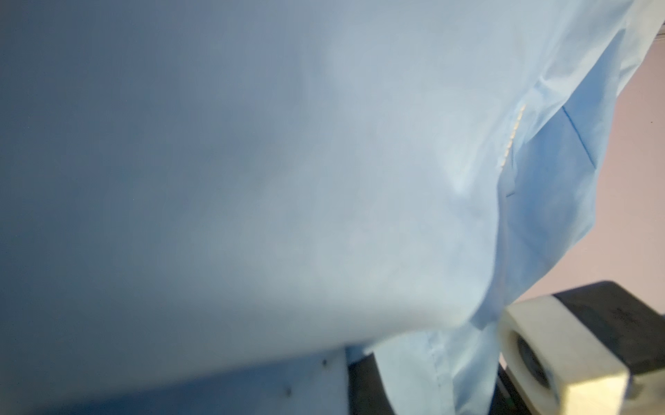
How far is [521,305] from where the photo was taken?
0.093 meters

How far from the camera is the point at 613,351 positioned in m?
0.074

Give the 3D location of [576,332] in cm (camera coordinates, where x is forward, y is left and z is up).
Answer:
(8.0, -8.2, -4.1)

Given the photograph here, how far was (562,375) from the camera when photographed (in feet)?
0.241

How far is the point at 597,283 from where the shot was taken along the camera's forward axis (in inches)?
3.61

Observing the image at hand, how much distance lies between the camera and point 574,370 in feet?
0.241

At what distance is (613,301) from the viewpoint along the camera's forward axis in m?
0.084

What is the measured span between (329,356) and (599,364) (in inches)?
3.33

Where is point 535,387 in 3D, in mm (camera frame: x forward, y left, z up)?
(89, -76, -66)

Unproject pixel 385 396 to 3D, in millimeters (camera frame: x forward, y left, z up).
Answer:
(61, -13, -47)

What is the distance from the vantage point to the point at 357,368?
0.223ft

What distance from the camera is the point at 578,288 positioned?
9.2 centimetres

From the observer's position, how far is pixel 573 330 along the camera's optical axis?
0.081 m
